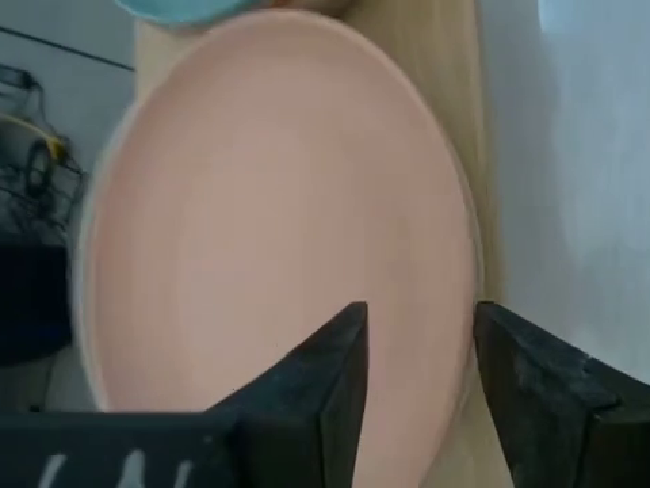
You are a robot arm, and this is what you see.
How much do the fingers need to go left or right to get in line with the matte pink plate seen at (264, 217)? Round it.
6 cm to the left
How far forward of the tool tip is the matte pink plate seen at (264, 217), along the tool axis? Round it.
9 cm
